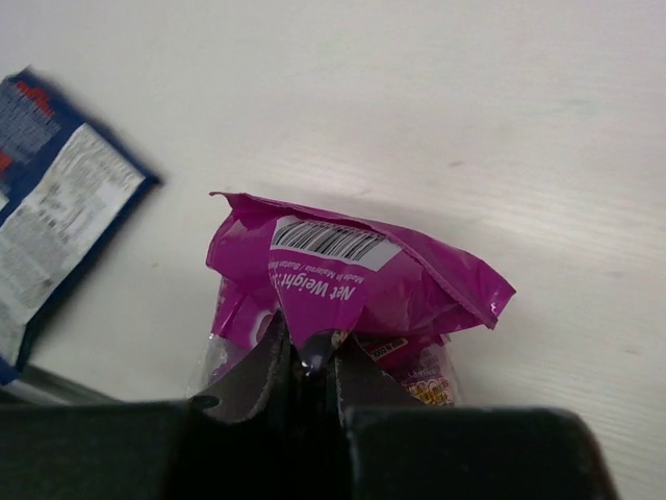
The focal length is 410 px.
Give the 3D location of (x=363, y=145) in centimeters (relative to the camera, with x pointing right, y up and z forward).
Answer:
(1.4, 6.3, 23.6)

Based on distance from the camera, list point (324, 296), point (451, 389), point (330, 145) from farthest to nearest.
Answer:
point (330, 145), point (451, 389), point (324, 296)

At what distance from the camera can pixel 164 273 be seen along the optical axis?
0.262m

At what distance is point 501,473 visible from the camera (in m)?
0.030

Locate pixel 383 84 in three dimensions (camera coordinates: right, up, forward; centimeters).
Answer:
(2.6, 9.9, 23.7)

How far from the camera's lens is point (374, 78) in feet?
0.783

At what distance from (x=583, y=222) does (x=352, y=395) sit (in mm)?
181

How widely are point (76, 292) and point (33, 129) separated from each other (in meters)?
0.110

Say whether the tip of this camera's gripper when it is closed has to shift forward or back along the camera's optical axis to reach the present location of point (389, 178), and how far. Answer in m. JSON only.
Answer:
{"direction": "forward", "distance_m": 0.082}

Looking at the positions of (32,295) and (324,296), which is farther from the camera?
(32,295)

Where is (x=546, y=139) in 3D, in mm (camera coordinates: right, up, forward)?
(109, 60, 211)

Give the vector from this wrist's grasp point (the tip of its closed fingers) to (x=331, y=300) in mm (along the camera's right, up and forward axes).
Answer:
(6, 11, -32)

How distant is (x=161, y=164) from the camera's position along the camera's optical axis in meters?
0.270

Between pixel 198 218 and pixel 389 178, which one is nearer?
pixel 389 178

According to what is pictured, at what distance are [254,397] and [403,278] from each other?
6.1 centimetres

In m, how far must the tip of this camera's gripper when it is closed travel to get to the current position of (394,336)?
0.033

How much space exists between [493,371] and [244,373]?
0.156 meters

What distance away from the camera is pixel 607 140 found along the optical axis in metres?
0.204

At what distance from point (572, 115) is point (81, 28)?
34.1 cm

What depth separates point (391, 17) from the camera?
0.240m

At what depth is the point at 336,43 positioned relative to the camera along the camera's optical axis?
0.811 feet

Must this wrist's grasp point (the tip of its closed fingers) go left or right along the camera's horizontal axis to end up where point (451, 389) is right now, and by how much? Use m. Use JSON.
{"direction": "right", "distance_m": 0.047}

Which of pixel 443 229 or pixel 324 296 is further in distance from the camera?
pixel 443 229

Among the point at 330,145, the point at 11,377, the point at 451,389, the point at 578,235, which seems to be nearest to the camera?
the point at 451,389

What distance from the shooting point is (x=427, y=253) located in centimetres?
13.8

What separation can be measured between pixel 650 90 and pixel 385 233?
170mm

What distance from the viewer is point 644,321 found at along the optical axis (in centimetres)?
19.2
